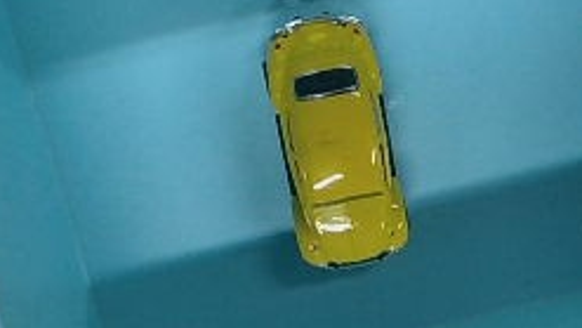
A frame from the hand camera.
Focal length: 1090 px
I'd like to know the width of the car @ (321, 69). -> The estimated width of the car @ (321, 69) is 43 millimetres.
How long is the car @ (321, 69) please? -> The physical length of the car @ (321, 69) comes to roughly 107 millimetres.
